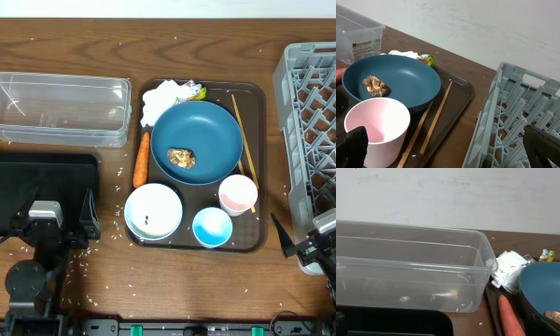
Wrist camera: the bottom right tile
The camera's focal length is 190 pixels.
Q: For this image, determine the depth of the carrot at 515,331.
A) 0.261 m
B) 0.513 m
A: A)
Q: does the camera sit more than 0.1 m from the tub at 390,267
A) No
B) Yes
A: B)
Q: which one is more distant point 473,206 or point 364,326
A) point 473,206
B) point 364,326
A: A)
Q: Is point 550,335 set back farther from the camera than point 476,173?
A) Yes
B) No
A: B)
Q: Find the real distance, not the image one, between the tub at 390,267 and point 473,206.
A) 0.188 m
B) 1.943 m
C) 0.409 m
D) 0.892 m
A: C)
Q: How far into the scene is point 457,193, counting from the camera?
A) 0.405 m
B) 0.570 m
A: B)
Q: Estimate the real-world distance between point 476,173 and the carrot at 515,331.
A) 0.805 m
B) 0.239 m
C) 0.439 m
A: C)
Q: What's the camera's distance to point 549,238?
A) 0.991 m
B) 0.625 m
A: B)
